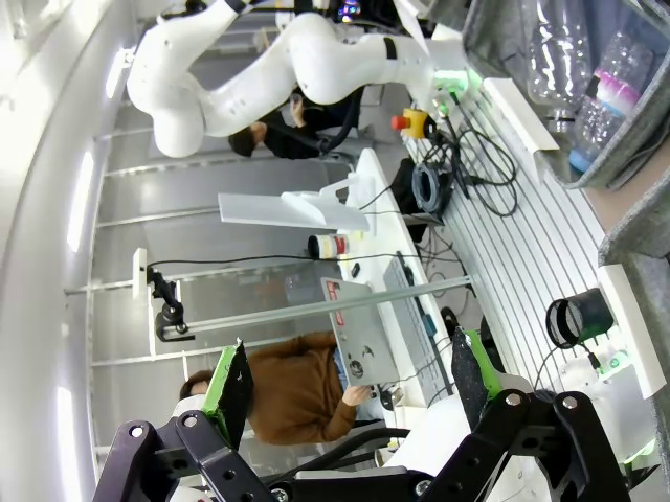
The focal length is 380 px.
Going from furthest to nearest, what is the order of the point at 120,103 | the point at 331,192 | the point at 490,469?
the point at 120,103 > the point at 331,192 > the point at 490,469

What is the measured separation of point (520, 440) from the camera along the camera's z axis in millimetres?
92

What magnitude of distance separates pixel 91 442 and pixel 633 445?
2.67 metres

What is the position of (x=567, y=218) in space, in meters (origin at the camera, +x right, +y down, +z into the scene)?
(0.410, -0.072, 0.587)

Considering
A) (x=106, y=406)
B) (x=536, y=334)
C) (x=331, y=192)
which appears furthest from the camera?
(x=106, y=406)

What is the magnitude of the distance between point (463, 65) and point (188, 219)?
2.65 meters

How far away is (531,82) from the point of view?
434 millimetres

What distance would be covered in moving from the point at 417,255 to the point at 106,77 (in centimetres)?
389.1

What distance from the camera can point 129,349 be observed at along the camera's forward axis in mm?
2315

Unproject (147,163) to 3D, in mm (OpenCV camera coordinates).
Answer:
(-1686, -857, 3101)

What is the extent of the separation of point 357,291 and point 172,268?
199.7 cm

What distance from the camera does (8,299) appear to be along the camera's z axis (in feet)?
4.96

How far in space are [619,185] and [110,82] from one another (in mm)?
4406

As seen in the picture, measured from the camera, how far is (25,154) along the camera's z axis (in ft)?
5.63

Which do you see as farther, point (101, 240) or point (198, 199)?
point (198, 199)

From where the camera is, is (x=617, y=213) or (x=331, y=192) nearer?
(x=617, y=213)

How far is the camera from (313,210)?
983mm

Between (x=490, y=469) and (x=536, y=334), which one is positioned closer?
(x=490, y=469)

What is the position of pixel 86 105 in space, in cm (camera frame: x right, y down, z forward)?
(-220.4, -136.6, 270.9)

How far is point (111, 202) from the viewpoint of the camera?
282.3 cm

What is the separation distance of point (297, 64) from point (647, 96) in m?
0.63

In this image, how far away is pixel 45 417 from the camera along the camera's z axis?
1614 millimetres

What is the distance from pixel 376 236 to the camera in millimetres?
1128
